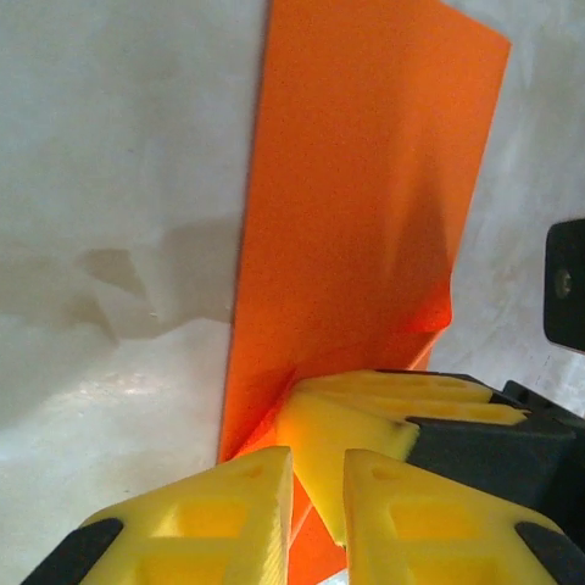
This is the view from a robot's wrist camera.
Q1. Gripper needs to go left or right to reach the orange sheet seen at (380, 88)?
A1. right

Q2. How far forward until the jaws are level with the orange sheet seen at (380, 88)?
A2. 6.7 cm

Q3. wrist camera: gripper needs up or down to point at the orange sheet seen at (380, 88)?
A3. up

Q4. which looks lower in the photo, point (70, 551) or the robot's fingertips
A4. point (70, 551)

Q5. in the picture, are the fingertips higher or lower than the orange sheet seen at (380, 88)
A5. lower

